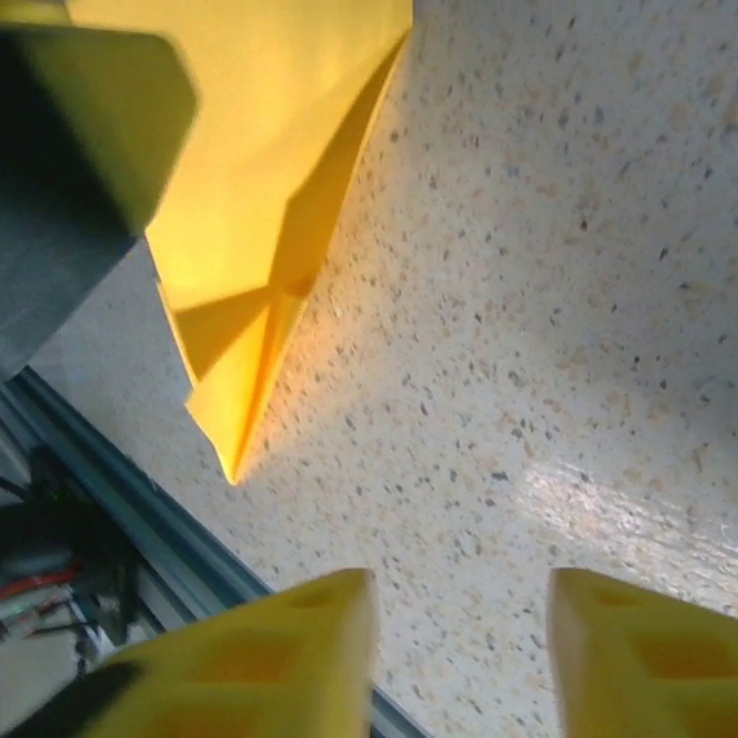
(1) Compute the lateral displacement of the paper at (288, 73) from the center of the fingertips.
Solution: 50 millimeters to the left.
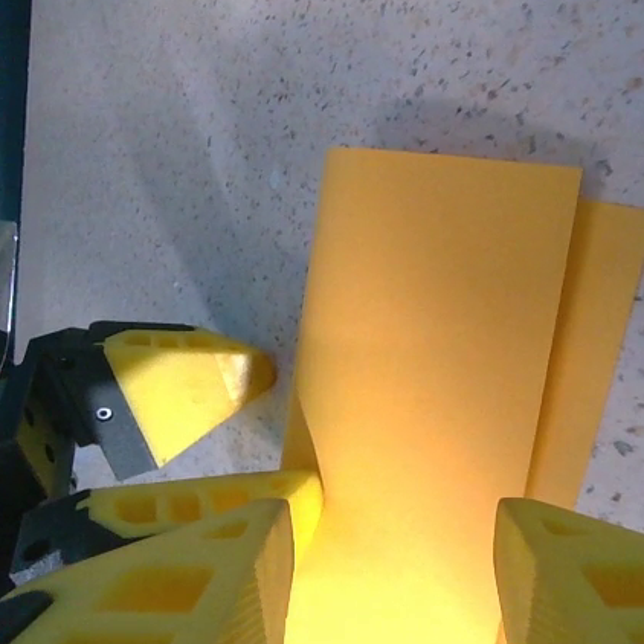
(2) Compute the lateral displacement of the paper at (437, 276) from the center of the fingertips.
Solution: 13 millimeters to the right.
